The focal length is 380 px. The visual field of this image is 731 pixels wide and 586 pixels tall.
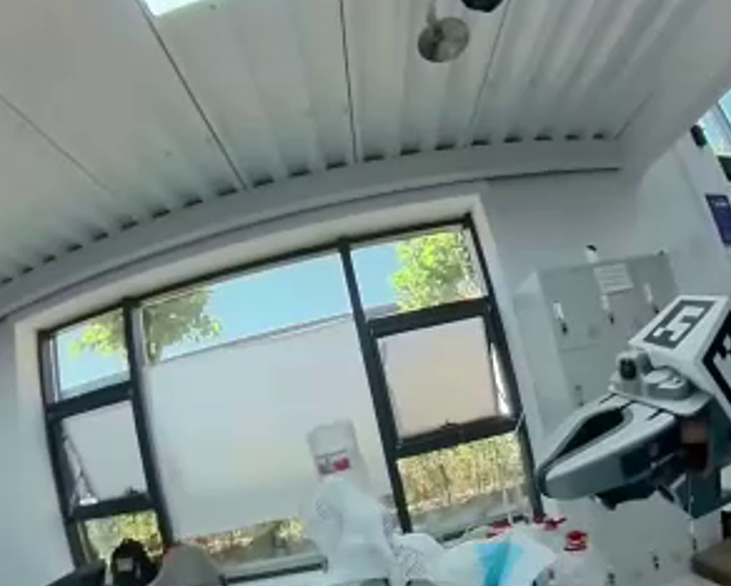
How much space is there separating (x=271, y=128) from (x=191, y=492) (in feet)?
9.810

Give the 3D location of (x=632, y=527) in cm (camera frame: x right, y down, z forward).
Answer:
(169.5, 138.8, 172.3)

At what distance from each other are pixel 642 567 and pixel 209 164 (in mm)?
4227

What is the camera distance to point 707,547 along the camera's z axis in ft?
5.196

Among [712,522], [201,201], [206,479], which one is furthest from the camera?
[201,201]

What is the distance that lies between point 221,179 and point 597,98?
2.935 meters

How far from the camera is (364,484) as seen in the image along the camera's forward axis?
216.3cm

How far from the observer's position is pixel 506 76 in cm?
239.3

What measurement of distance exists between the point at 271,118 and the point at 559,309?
229.8 cm

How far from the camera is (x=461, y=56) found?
2.263 metres

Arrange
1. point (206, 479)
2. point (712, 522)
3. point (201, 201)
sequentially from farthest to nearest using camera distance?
point (201, 201), point (206, 479), point (712, 522)

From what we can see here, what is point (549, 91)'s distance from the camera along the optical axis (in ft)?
8.171

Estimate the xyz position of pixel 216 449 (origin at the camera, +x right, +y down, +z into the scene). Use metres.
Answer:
(-1.313, 1.289, 2.956)

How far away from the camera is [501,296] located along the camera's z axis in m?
2.951

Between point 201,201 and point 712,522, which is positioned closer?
point 712,522

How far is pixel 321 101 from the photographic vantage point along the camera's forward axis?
2535 millimetres

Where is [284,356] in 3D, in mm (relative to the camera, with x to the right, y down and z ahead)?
(-698, 524, 3167)

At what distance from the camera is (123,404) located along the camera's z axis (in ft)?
10.471

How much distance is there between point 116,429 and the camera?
3128 mm

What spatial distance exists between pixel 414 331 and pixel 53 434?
367.7 centimetres

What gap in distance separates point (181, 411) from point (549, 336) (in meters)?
3.060

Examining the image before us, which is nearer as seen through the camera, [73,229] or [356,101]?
[356,101]
